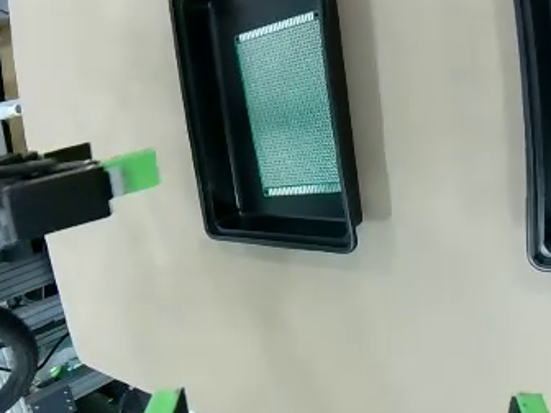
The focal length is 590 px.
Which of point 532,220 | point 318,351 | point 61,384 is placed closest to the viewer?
point 532,220

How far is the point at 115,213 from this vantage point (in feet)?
1.91

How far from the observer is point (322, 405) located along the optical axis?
1.487ft

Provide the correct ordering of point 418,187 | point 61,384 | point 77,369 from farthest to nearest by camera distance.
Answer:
point 77,369 > point 61,384 > point 418,187

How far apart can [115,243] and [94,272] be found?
73 millimetres

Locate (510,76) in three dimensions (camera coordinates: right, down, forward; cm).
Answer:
(12.5, -7.2, 29.5)

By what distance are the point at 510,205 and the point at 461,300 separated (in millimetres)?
71

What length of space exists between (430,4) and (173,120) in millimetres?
248

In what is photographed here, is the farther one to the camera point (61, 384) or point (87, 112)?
point (61, 384)

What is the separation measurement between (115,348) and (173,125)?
305mm

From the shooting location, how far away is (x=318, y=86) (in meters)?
0.38

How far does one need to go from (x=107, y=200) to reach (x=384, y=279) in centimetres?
18.7

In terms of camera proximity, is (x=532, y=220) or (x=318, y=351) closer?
(x=532, y=220)

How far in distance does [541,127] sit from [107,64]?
0.41 meters

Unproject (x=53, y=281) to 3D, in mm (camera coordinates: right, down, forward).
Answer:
(-881, 282, 2198)

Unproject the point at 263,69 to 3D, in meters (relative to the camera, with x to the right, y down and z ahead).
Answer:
(-0.010, -0.096, 0.407)

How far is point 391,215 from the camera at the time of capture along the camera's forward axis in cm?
36.9

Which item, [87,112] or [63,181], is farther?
[87,112]

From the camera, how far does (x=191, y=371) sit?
0.56 m

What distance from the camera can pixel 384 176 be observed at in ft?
1.20

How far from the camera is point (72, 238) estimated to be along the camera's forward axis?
25.95 inches

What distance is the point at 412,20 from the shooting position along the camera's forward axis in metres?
0.33

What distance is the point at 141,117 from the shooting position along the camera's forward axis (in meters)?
0.52
